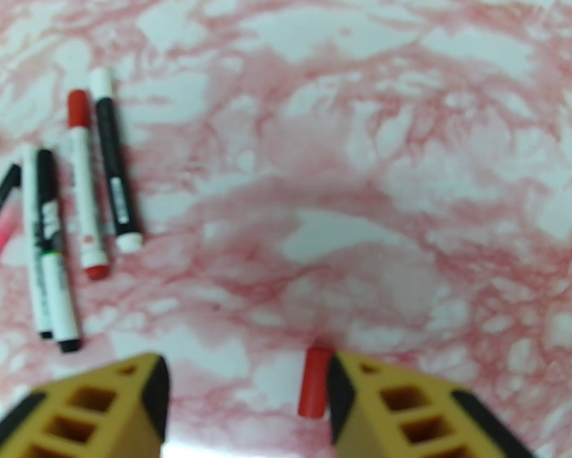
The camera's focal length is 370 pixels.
The camera is separated from the stubby red plastic cap at (x=316, y=382) by 6.9in.
The estimated depth of the spot at pixel (x=260, y=224) from the camera is 8.2in.
In this photo, of the spot at pixel (x=244, y=87) and the spot at pixel (x=185, y=327), the more distant one is the spot at pixel (x=244, y=87).
The spot at pixel (x=349, y=135) appears at a camera distance of 8.5in.
